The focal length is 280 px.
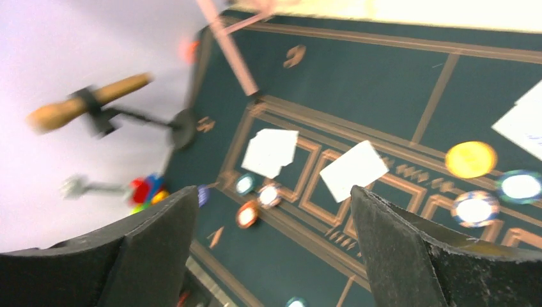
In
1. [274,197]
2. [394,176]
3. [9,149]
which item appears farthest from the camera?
[9,149]

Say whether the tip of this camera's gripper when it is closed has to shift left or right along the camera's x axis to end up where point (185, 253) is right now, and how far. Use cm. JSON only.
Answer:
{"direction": "left", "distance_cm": 4.0}

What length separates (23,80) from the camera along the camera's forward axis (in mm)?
540

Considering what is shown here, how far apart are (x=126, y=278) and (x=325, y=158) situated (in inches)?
17.03

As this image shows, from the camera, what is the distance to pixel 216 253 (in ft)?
1.94

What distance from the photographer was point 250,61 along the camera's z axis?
64.0 cm

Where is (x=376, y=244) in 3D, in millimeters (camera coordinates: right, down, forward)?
(40, 35, 111)

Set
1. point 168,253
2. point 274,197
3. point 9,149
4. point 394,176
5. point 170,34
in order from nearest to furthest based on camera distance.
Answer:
point 168,253 → point 394,176 → point 274,197 → point 9,149 → point 170,34

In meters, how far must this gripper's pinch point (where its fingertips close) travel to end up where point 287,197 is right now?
0.37

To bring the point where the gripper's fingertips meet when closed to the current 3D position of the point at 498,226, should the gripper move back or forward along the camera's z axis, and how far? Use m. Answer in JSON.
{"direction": "forward", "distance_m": 0.191}

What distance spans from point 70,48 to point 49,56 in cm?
4.2

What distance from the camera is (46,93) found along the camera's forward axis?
0.57 meters

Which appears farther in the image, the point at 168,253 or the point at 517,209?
the point at 517,209

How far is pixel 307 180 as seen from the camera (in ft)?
1.65

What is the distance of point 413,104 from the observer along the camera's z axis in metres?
0.42

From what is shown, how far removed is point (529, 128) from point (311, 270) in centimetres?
36.4

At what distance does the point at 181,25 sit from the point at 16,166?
49.1cm

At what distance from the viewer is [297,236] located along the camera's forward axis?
49.3 cm

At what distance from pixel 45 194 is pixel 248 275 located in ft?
1.68

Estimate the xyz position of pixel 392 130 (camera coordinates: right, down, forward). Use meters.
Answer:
(0.182, -0.043, 0.434)

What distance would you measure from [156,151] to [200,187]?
0.756 feet

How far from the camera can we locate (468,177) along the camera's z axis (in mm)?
364

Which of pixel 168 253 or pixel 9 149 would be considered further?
pixel 9 149

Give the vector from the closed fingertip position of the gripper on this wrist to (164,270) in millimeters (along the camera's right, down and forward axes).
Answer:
(-40, 17, -44)

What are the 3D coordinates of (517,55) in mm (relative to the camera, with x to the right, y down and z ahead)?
(317, -133, 361)

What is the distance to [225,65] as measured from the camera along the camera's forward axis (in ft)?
2.26
